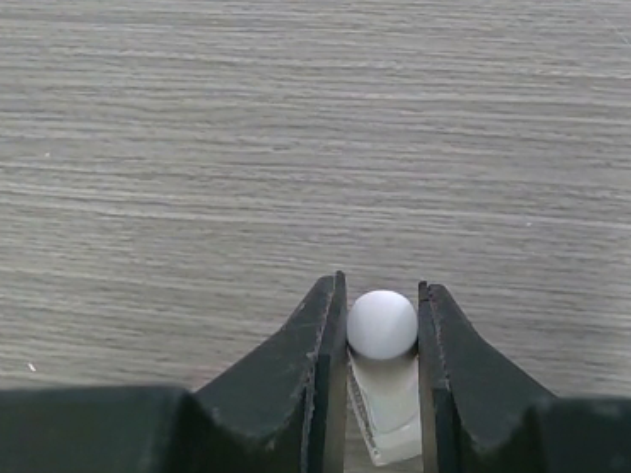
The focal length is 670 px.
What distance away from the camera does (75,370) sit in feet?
0.702

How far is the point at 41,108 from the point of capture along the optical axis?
25.1cm

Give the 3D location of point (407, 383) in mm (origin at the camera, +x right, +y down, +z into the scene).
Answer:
(21, 33, 149)

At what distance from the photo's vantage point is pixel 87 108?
24.8 centimetres

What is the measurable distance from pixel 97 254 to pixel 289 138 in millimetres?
73

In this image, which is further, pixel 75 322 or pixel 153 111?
pixel 153 111

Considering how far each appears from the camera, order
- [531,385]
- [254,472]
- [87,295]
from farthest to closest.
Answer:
1. [87,295]
2. [531,385]
3. [254,472]

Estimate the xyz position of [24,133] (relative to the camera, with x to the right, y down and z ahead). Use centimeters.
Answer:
(-10.2, -3.7, 24.8)

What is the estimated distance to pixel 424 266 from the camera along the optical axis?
0.674 ft

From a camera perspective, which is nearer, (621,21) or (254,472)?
(254,472)

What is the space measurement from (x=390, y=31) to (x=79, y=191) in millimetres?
121

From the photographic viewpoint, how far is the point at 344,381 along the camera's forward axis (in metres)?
0.123

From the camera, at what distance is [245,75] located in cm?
24.1

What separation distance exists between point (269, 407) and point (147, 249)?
0.151m

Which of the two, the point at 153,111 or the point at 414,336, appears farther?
the point at 153,111

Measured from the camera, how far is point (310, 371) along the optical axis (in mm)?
96

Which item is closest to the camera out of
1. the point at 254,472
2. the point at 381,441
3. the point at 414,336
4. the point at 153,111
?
the point at 254,472

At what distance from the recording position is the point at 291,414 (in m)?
0.079

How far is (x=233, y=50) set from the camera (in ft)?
0.807

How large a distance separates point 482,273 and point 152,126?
0.409 feet

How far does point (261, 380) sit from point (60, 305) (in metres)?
0.149

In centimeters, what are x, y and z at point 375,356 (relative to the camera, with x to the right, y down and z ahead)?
(1.2, 2.4, 13.5)

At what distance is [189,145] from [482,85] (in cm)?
10.3
